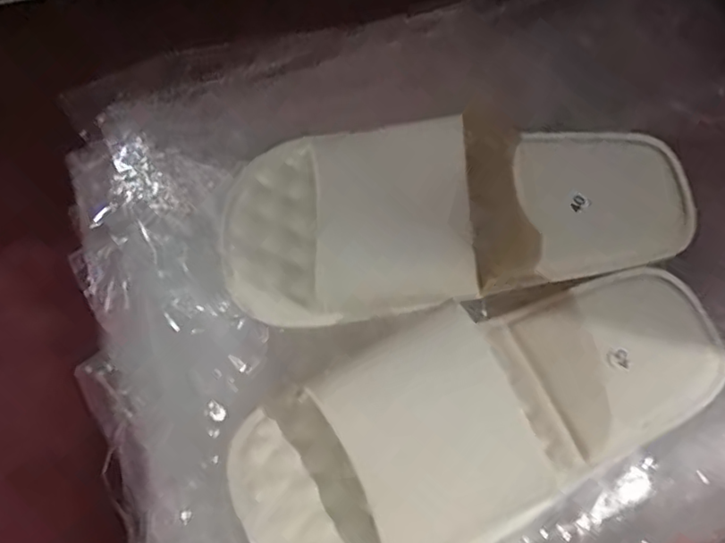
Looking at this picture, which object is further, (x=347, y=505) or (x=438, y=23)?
(x=438, y=23)

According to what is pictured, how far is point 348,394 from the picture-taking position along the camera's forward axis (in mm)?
324

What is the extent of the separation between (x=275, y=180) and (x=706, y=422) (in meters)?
0.275

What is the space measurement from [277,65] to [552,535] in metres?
0.298

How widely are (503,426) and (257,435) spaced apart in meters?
0.125

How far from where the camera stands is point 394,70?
1.237ft

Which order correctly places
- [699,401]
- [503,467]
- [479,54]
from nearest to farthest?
[503,467], [699,401], [479,54]

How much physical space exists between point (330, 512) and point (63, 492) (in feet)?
0.575

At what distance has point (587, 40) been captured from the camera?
0.403m

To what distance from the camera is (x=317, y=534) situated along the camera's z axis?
0.309 metres

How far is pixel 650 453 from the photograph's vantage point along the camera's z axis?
0.344m

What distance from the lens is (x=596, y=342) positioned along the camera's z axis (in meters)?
0.358

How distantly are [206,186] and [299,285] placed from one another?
7.9 centimetres

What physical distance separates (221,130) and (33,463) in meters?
0.228

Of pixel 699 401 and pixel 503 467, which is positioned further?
pixel 699 401

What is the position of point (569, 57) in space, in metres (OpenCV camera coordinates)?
(0.129, -0.133, 0.399)

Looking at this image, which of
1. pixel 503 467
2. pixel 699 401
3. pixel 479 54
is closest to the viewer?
pixel 503 467

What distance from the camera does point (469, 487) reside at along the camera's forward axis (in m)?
0.316

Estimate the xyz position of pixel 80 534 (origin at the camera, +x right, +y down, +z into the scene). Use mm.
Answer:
(-168, 156, 379)

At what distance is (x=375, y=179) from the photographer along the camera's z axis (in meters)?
0.343

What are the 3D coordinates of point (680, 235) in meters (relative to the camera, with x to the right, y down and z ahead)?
(0.183, -0.021, 0.369)

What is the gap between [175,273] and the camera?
360 mm
